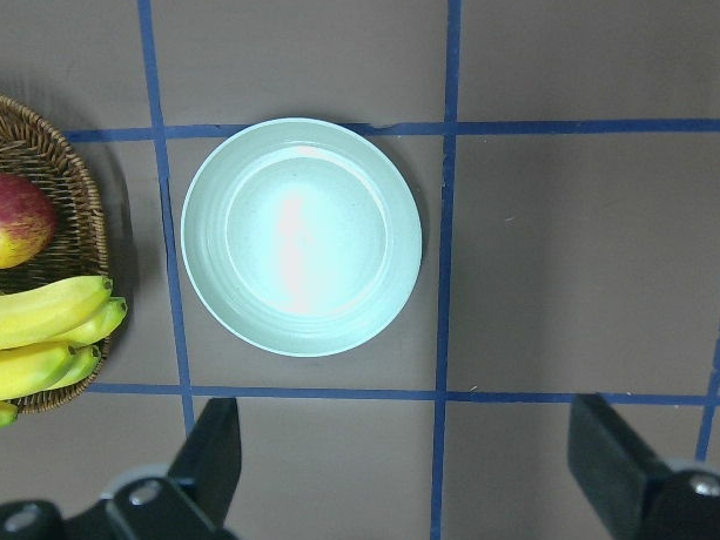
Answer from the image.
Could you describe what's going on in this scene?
A pale mint-green plate sits empty on a grey surface marked with a grid of blue lines. At the left edge, a woven basket holds bananas and a round red and yellow fruit. Dark gripper fingers reach in from the bottom corners.
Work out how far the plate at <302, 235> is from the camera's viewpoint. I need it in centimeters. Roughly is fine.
46 cm
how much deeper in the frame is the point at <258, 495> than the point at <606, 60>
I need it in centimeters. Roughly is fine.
13 cm
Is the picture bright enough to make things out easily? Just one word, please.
Yes
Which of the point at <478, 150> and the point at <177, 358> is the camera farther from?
The point at <177, 358>
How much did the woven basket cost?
I can't tell the basket's price from a photo.
